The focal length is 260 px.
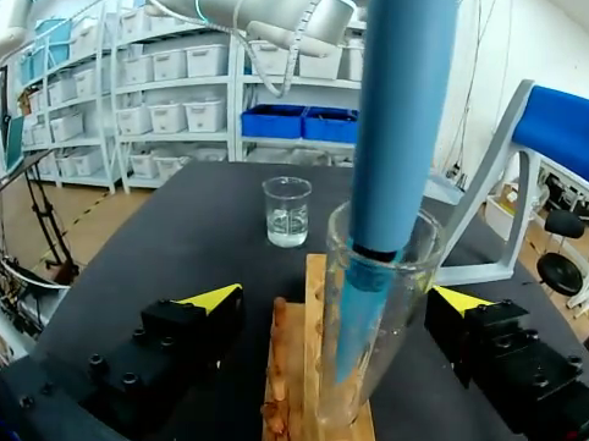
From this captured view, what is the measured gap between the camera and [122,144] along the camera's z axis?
1952 mm

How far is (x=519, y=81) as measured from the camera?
1621mm

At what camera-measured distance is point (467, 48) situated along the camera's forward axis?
1571mm

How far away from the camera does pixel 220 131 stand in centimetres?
180.1

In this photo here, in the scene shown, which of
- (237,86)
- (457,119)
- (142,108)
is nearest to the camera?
(237,86)

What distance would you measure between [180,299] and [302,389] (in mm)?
175

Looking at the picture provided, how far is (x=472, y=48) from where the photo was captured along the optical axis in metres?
1.558

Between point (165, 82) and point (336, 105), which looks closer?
point (165, 82)

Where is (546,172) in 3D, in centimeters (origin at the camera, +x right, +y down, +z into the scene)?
(290.6, -49.7, 188.1)

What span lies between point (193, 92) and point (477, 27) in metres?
2.734

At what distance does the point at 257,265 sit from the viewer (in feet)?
1.095

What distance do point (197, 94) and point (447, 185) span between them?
2214 mm

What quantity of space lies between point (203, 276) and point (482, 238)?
45.5 centimetres

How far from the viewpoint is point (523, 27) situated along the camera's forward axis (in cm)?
126.8

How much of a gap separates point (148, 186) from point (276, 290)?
2.213m

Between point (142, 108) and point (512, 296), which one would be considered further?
point (142, 108)

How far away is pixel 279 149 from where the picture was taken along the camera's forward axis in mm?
2084

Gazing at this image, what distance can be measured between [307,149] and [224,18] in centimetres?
184.1

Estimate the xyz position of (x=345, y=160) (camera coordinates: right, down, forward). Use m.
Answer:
(0.429, -0.514, 2.140)

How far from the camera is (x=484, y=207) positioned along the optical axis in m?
2.048

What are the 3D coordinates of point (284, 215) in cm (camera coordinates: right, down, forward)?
(-1.4, -0.6, 33.5)

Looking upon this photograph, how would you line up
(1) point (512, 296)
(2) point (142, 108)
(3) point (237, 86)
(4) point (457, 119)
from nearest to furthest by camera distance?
1. (1) point (512, 296)
2. (3) point (237, 86)
3. (2) point (142, 108)
4. (4) point (457, 119)

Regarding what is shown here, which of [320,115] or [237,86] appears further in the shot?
[320,115]
